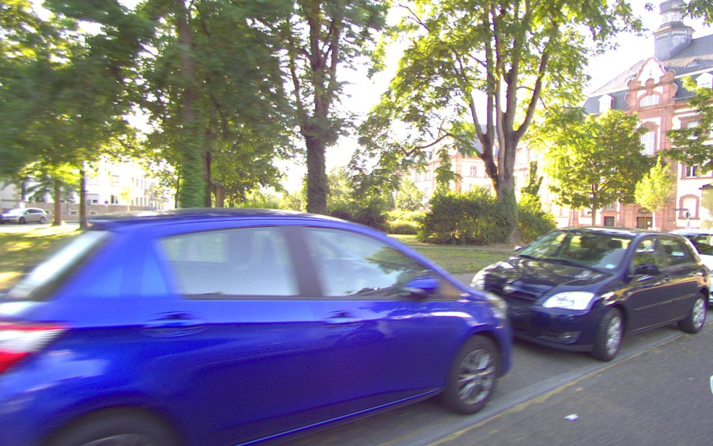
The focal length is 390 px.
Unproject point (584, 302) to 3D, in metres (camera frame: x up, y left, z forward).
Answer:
(-0.83, -2.47, 4.25)

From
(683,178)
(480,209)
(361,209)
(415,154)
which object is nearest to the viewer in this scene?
(480,209)

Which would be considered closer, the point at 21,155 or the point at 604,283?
the point at 604,283

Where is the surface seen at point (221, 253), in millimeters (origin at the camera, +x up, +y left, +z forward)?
(-246, 1134, 3260)

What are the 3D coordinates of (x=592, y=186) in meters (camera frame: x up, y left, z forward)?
(3.07, -20.92, 34.72)

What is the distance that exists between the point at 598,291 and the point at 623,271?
612 millimetres

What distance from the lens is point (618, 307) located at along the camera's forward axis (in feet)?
15.3

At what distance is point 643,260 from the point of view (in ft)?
18.0

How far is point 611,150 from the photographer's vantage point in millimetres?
31619

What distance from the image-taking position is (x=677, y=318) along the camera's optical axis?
582cm

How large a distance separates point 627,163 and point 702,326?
3063 cm

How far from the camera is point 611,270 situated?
4744mm

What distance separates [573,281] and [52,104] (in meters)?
8.25

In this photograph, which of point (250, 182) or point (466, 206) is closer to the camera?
point (466, 206)

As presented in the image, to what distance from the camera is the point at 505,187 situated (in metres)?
19.6

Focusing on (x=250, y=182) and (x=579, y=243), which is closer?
(x=579, y=243)

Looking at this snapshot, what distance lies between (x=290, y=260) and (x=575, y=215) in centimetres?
6008

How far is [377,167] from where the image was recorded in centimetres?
2263

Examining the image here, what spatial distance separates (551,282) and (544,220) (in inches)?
739

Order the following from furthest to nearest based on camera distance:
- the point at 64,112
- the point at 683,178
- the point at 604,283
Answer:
1. the point at 683,178
2. the point at 64,112
3. the point at 604,283

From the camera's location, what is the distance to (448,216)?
19703 millimetres

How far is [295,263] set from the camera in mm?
2321

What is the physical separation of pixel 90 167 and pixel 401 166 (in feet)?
97.0
